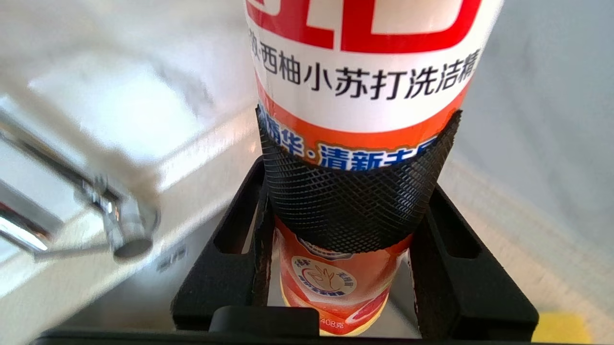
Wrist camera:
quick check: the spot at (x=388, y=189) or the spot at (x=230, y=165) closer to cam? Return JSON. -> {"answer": "spot at (x=388, y=189)"}
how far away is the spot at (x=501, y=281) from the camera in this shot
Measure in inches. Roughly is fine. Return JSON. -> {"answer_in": 3}
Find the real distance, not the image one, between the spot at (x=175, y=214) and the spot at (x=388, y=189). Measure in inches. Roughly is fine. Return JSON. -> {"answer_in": 18}
